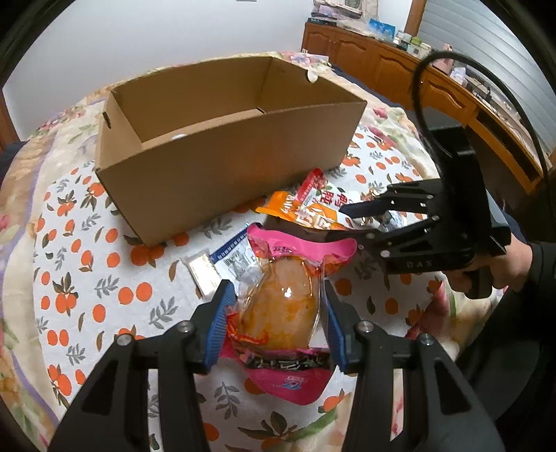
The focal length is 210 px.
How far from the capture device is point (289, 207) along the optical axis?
0.226 meters

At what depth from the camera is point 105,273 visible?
0.617ft

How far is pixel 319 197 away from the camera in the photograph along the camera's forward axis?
0.913ft

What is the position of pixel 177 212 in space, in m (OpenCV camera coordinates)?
(-0.099, -0.019, 0.198)

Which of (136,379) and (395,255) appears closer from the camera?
(136,379)

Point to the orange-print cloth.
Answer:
(87, 278)

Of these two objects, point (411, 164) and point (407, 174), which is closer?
point (407, 174)

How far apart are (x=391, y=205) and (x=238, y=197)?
174 millimetres

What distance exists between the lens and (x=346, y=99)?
0.819ft

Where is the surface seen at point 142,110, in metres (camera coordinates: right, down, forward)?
(-0.225, -0.204, 0.266)

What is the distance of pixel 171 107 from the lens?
29.7cm

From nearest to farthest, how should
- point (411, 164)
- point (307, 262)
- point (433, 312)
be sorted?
point (307, 262)
point (433, 312)
point (411, 164)

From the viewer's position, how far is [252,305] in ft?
0.310

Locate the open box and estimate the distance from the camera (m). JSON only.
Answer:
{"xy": [222, 139], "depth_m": 0.159}

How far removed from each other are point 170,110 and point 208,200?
233mm

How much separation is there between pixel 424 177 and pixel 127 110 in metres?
0.603

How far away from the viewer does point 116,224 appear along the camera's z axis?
8.79 inches

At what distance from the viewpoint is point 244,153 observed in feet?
0.620

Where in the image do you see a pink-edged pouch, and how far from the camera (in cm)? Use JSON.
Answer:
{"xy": [281, 306], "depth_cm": 9.1}

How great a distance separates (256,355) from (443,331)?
1.039 ft
